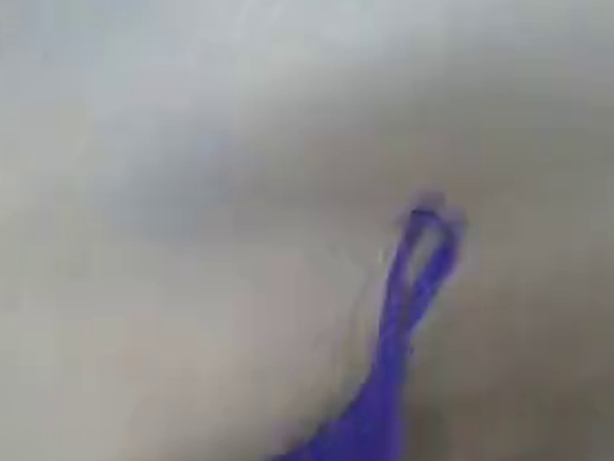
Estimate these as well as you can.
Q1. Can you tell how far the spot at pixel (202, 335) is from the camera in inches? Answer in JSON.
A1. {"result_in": 8.4}

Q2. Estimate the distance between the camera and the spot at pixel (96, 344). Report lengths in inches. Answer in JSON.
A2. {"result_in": 8.6}

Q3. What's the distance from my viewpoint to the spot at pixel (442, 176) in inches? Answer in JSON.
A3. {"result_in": 7.9}

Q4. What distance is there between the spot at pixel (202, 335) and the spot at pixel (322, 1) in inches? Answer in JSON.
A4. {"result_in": 3.3}

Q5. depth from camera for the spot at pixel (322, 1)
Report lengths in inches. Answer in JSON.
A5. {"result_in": 7.8}

